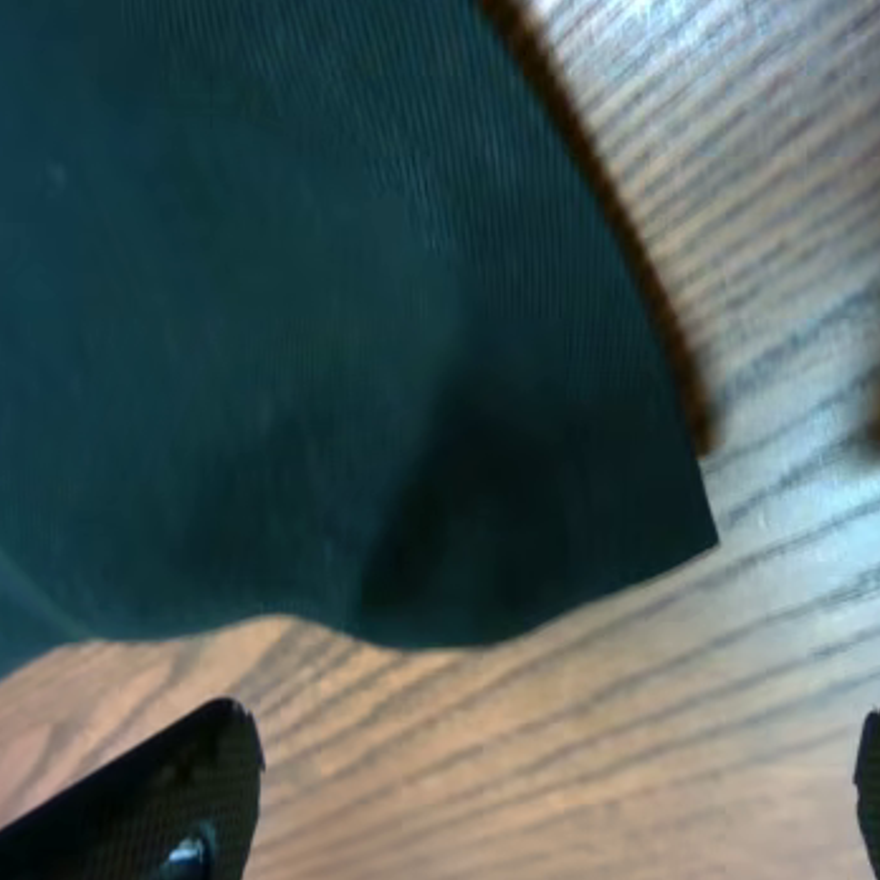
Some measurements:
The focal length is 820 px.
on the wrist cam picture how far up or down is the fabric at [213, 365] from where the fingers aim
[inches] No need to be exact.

Up 1 inch.

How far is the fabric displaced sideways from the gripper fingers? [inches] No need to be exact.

Left 2 inches.

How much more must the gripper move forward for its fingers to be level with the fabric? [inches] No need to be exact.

2 inches.

